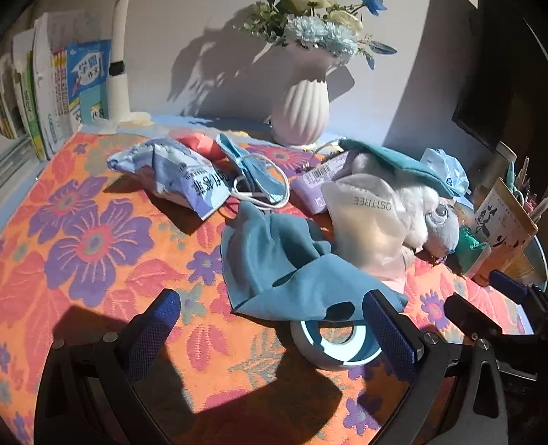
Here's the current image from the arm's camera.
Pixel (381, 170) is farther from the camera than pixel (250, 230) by 0.023 metres.
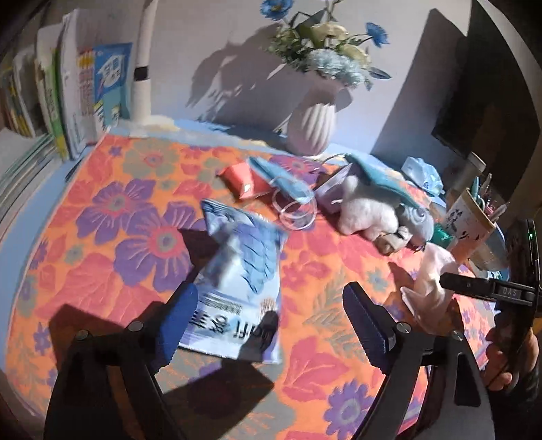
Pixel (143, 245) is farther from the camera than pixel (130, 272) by 0.024 metres.
